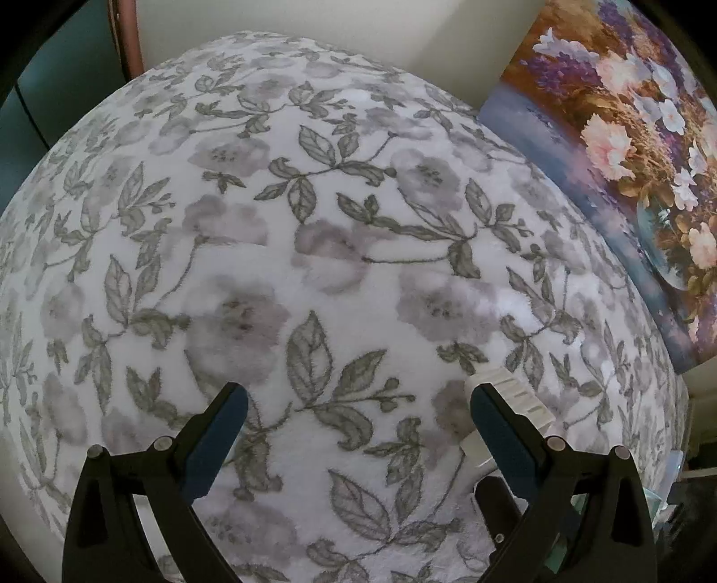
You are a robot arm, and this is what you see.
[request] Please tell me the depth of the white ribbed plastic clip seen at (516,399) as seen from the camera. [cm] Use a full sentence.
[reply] The camera sees the white ribbed plastic clip seen at (516,399) at a depth of 12.2 cm.
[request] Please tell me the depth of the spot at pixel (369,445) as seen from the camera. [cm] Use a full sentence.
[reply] The camera sees the spot at pixel (369,445) at a depth of 14.0 cm.
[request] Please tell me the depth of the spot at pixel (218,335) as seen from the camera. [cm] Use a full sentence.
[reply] The camera sees the spot at pixel (218,335) at a depth of 14.3 cm.
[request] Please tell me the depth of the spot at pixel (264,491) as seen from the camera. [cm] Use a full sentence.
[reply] The camera sees the spot at pixel (264,491) at a depth of 12.2 cm.
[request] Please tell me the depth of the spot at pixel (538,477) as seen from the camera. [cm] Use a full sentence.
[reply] The camera sees the spot at pixel (538,477) at a depth of 5.4 cm.
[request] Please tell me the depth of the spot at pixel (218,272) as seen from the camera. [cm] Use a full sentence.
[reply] The camera sees the spot at pixel (218,272) at a depth of 15.2 cm.
